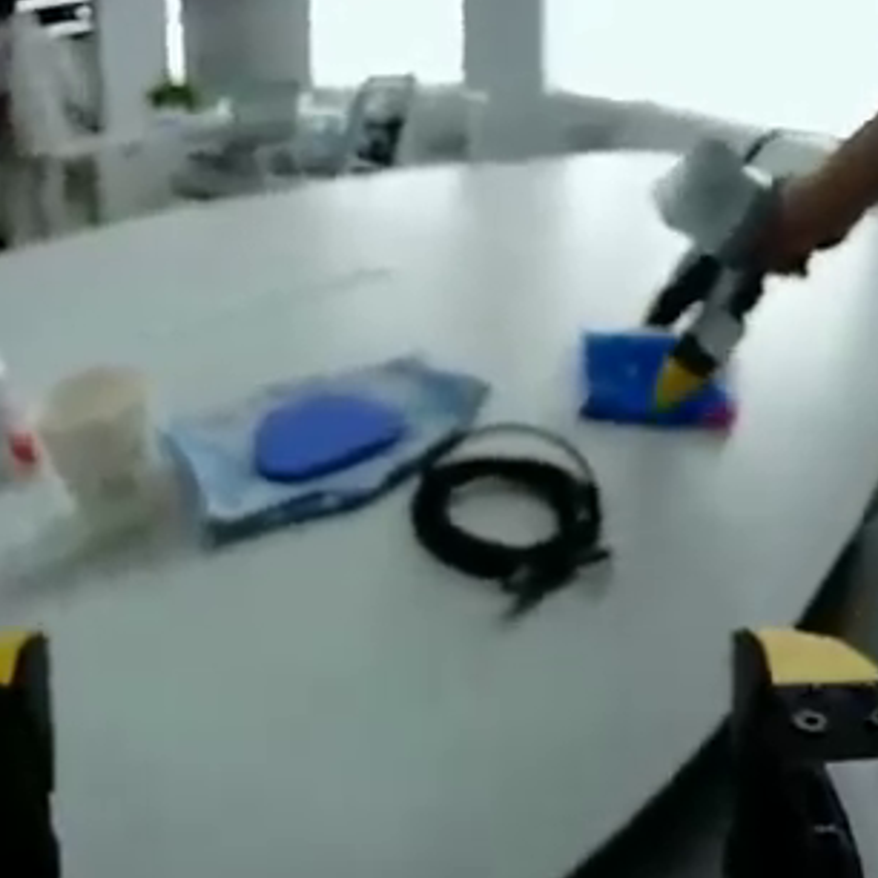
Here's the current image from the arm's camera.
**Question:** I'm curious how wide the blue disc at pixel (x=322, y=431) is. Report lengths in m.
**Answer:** 0.104 m

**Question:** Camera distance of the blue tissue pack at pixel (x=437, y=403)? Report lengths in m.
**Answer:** 0.440 m

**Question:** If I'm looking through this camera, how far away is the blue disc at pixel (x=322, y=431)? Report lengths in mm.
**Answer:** 411 mm

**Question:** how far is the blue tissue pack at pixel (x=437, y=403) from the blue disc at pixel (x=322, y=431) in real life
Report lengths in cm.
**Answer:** 8.7 cm

